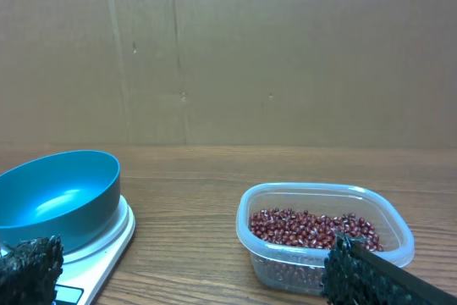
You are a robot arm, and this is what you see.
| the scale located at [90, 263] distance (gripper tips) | 10.6 inches |
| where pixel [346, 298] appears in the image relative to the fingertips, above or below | below |
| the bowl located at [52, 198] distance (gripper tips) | 14.4 inches |
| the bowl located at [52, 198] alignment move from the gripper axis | 8.3 inches left and 6.1 inches down |
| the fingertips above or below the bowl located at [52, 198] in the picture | below |
